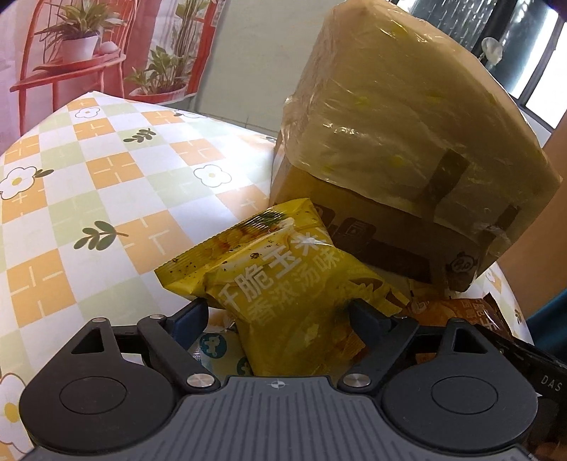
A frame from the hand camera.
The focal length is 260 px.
Q: Distance of the yellow corn-crisp packet near 291,298 from camera < 3 in?
A: no
Q: What's the distance from my viewpoint to the taped cardboard box near 400,149? I need it in inches. Tell me briefly.
A: From the lens, the taped cardboard box near 400,149 is about 6.8 in away.
Q: Which is closer to the camera if you compare point 375,125 and point 191,288? Tell me briefly.
A: Of point 375,125 and point 191,288, the one in front from the camera's view is point 191,288.
Q: Let me know the depth of the checked tablecloth near 88,198. I need it in inches. Tell me briefly.
A: The range from the camera to the checked tablecloth near 88,198 is 7.8 in.
Q: Tell me: point 190,88 or point 150,327, which is nearer the camera? Tell me briefly.
A: Of point 150,327 and point 190,88, the one nearer the lens is point 150,327.
Q: From the viewpoint of this shot, is point 248,302 under 8 in away?
A: yes
Q: Report the depth value at point 114,161. I need it in inches. Tell me briefly.
A: From where the picture was taken, point 114,161 is about 9.4 in away.
